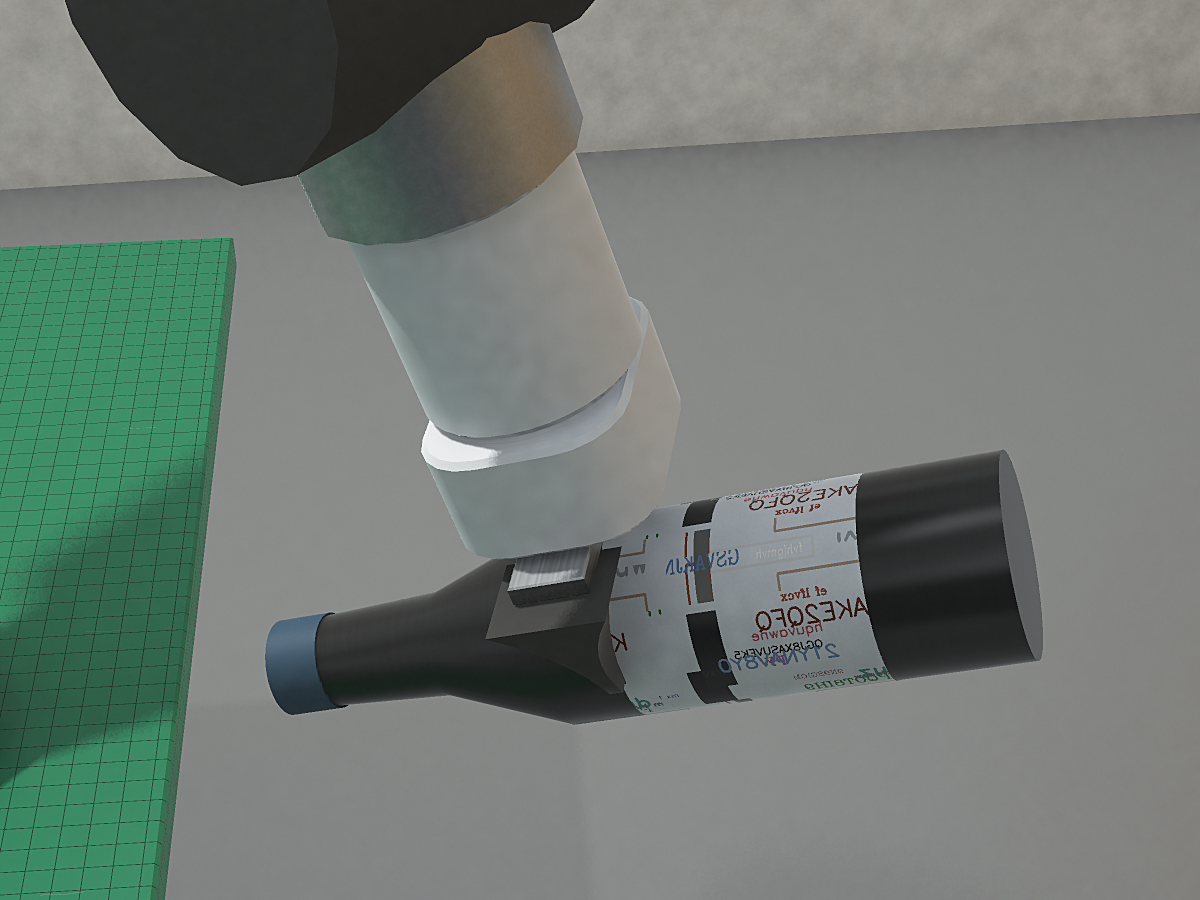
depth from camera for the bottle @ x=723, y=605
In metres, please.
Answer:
approx. 0.578 metres
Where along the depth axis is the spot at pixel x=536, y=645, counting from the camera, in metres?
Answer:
approx. 0.553 metres
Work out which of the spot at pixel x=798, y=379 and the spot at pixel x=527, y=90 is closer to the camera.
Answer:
the spot at pixel x=527, y=90
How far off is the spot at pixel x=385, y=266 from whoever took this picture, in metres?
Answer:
approx. 0.522 metres
